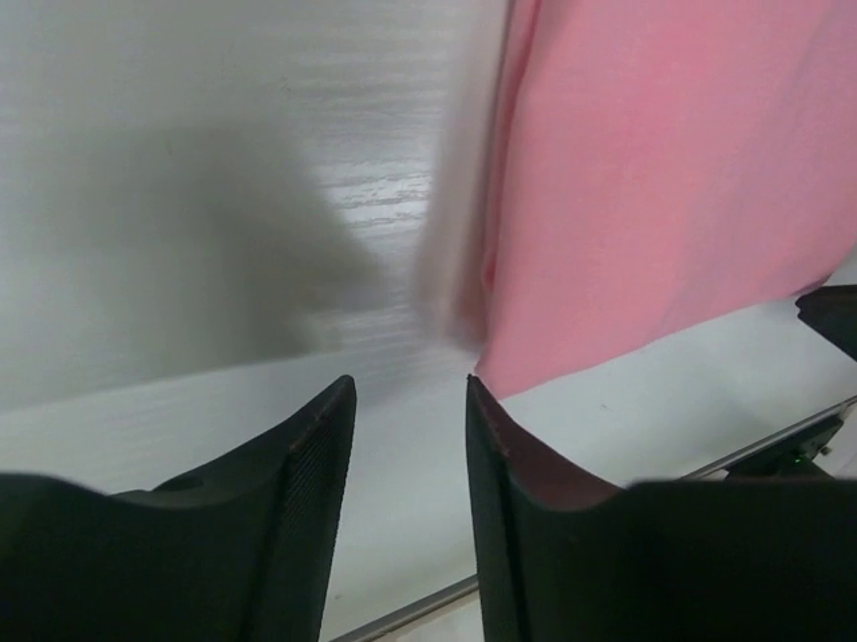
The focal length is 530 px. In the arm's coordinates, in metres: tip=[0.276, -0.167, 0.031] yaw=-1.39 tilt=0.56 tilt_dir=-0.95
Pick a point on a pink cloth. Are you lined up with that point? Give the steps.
Pink cloth: pixel (674, 167)
Going straight down, the gripper lands at: (375, 341)
Error right in the image ≈ 0.101 m
Error up in the image ≈ 0.042 m
Image right, in the arm's axes = (cos(yaw), sin(yaw)) = (cos(-1.39), sin(-1.39)) = (0.180, -0.984)
Image up, in the arm's axes = (-sin(yaw), cos(yaw)) = (0.984, 0.180)
Move = error right × image right + error up × image up = 0.101 × (0.180, -0.984) + 0.042 × (0.984, 0.180) = (0.060, -0.092) m
Target = tip + move = (0.276, -0.167) + (0.060, -0.092) = (0.336, -0.259) m
Distance to move = √(0.060² + (-0.092)²) = 0.110 m
Lined up (within 0.02 m)? 0.110 ≥ 0.02, so no
